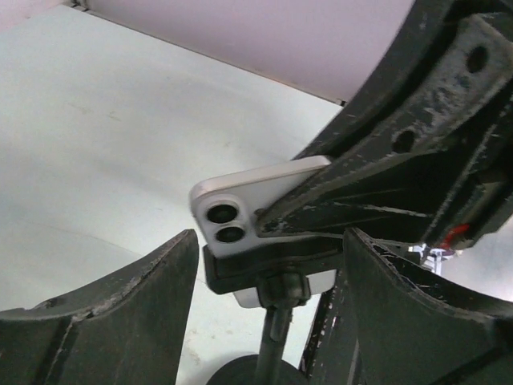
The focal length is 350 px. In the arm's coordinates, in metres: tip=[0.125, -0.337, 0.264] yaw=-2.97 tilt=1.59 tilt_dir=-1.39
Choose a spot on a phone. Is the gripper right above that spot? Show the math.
Phone: pixel (231, 196)
Going straight down, the gripper lands at: (255, 277)
Error right in the image ≈ -0.018 m
Error up in the image ≈ 0.010 m
Image right, in the arm's axes = (cos(yaw), sin(yaw)) = (cos(-2.97), sin(-2.97)) = (-0.985, -0.171)
Image up, in the arm's axes = (-sin(yaw), cos(yaw)) = (0.171, -0.985)
Move = error right × image right + error up × image up = -0.018 × (-0.985, -0.171) + 0.010 × (0.171, -0.985) = (0.019, -0.007) m
Goal = tip + move = (0.125, -0.337) + (0.019, -0.007) = (0.144, -0.344) m
Distance to move = √(0.019² + (-0.007)²) = 0.02025 m
Lined up (within 0.02 m)? 0.02025 ≥ 0.02, so no
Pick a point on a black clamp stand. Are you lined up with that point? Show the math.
Black clamp stand: pixel (273, 268)
Going straight down, the gripper lands at: (255, 277)
Error right in the image ≈ 0.009 m
Error up in the image ≈ 0.004 m
Image right, in the arm's axes = (cos(yaw), sin(yaw)) = (cos(-2.97), sin(-2.97)) = (-0.985, -0.171)
Image up, in the arm's axes = (-sin(yaw), cos(yaw)) = (0.171, -0.985)
Move = error right × image right + error up × image up = 0.009 × (-0.985, -0.171) + 0.004 × (0.171, -0.985) = (-0.008, -0.005) m
Goal = tip + move = (0.125, -0.337) + (-0.008, -0.005) = (0.117, -0.342) m
Distance to move = √((-0.008)² + (-0.005)²) = 0.009 m
Lined up (within 0.02 m)? 0.009 < 0.02, so yes
